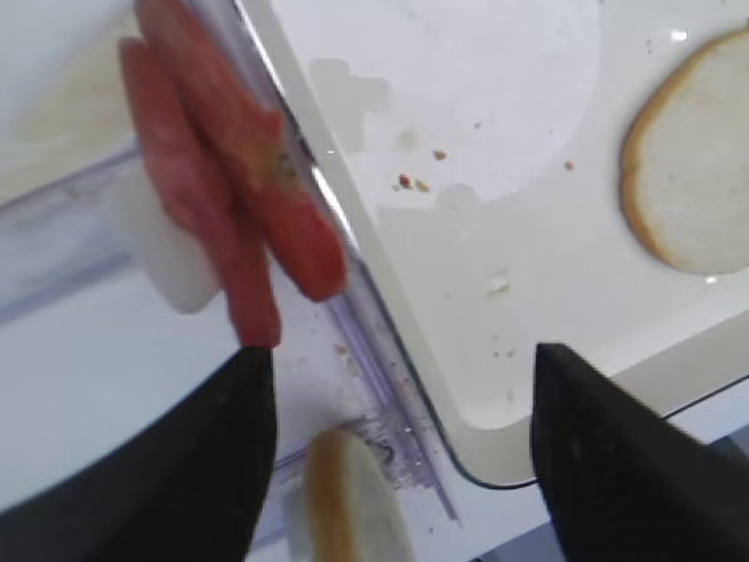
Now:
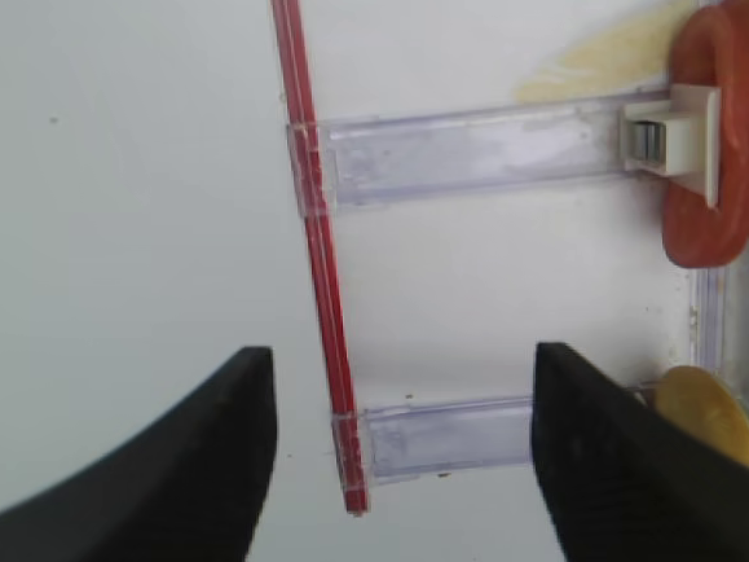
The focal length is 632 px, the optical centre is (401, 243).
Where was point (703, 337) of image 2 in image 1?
[364, 367]
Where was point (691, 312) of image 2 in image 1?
[339, 349]
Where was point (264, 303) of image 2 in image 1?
out of view
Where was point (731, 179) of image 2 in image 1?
[219, 262]
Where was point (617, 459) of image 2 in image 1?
on the gripper
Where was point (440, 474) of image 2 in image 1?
out of view
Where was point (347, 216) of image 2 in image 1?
out of view
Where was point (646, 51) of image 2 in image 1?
[120, 94]
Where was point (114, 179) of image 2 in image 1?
out of view
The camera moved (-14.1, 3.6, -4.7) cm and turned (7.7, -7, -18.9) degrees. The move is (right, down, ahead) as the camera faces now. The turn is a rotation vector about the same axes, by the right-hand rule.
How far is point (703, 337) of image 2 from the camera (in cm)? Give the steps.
Match in image 1: (364, 367)
Lens distortion: small
Corrected for the turn = (364, 367) rotated by (-7.7, 7, 18.9) degrees = (386, 449)
Shift in x = 386 - 703 = -317 px
Pixels from centre = 386 - 401 = -15 px
Depth = (focal length * move right - pixels from centre * move ahead) / shift = (632 * (-14.1) - (-15) * (-4.7)) / (-317) = (-8911.2 - 70.5) / (-317) = -8981.7 / (-317) = 28.3 cm
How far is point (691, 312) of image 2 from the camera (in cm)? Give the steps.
Match in image 1: (339, 349)
Lens distortion: small
Corrected for the turn = (339, 349) rotated by (-7.7, 7, 18.9) degrees = (369, 422)
Shift in x = 369 - 691 = -322 px
Pixels from centre = 369 - 401 = -32 px
Depth = (focal length * move right - pixels from centre * move ahead) / shift = (632 * (-14.1) - (-32) * (-4.7)) / (-322) = (-8911.2 - 150.4) / (-322) = -9061.6 / (-322) = 28.1 cm
